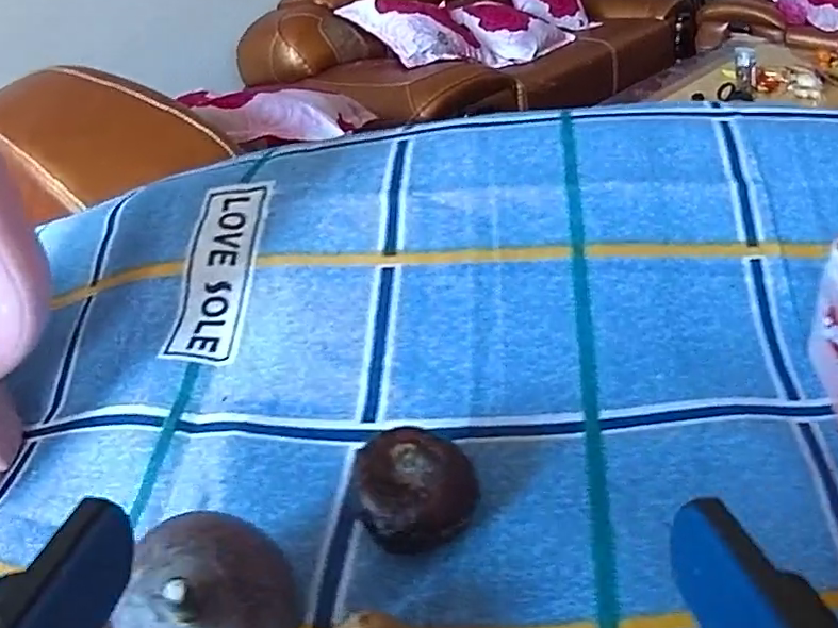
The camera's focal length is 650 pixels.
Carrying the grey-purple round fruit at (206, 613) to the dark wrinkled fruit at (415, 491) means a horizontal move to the right in the frame.
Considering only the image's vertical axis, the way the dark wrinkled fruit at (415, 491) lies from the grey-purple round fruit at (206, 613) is up.
